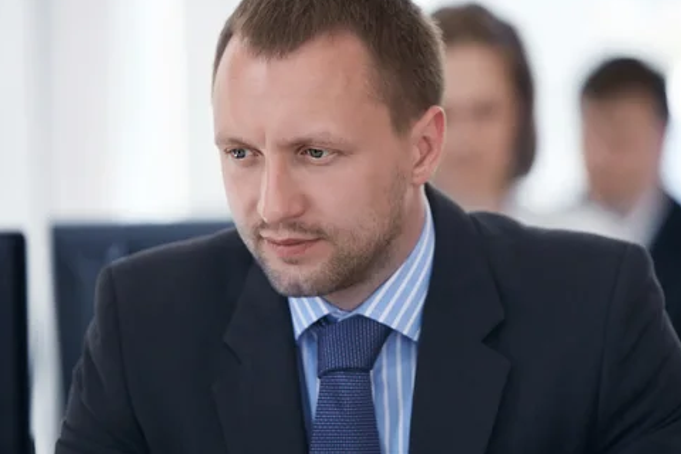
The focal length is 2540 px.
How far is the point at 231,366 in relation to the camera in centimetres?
324

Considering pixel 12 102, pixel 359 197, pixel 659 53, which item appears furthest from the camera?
pixel 659 53

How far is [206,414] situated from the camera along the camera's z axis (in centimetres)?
320

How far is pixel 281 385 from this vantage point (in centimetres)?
317

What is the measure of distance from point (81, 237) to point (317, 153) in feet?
3.93

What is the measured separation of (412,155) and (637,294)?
0.35 meters

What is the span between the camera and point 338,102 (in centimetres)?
293

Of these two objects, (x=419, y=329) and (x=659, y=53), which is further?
(x=659, y=53)

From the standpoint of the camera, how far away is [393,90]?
3.07 meters

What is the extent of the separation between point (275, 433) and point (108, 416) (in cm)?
23

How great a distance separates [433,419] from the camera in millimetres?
3112

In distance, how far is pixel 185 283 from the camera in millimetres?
3381

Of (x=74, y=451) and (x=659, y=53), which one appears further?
(x=659, y=53)

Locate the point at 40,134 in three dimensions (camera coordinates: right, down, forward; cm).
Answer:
(-92, -29, 782)

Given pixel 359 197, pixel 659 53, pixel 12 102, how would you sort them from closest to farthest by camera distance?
pixel 359 197 → pixel 12 102 → pixel 659 53

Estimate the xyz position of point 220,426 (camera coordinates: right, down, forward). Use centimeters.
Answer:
(-15, 25, 317)

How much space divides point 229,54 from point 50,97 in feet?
16.5

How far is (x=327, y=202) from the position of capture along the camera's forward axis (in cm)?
294

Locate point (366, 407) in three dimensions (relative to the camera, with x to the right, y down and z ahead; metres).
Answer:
(0.03, 0.22, 3.11)

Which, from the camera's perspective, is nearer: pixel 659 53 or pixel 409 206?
pixel 409 206

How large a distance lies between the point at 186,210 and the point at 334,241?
5.85 meters

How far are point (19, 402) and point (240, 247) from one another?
92cm

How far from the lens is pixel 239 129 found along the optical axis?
2.93 meters
